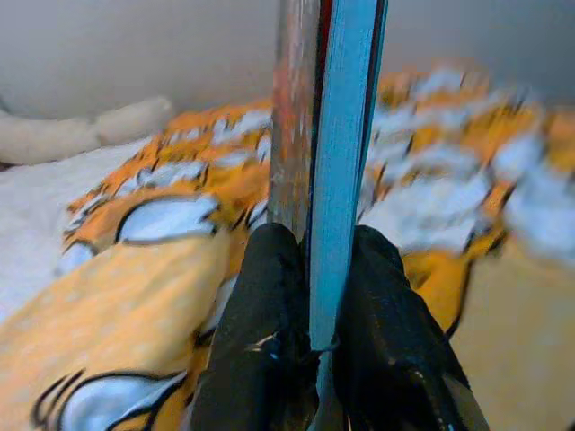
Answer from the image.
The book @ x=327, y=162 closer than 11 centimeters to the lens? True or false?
true

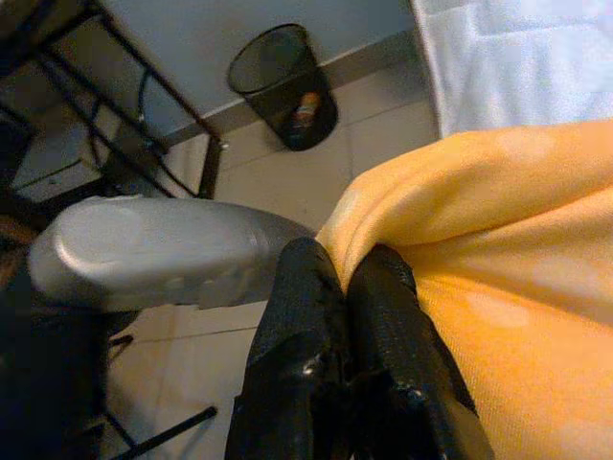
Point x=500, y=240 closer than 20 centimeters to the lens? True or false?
true

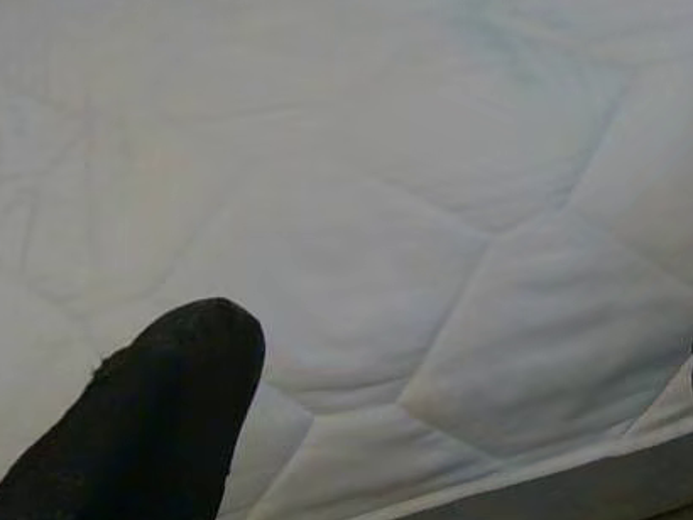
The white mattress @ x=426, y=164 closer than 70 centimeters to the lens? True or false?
true

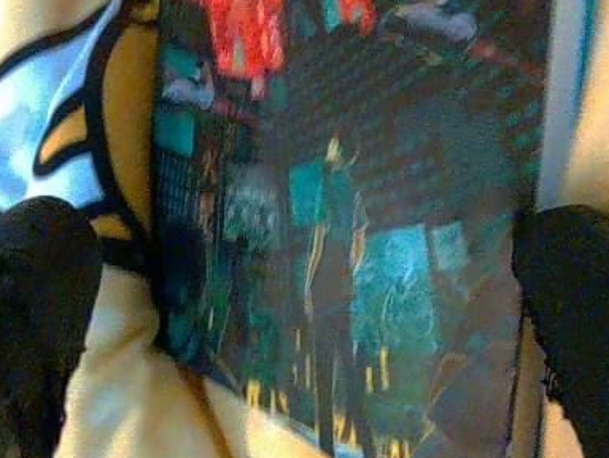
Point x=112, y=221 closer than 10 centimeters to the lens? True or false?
false

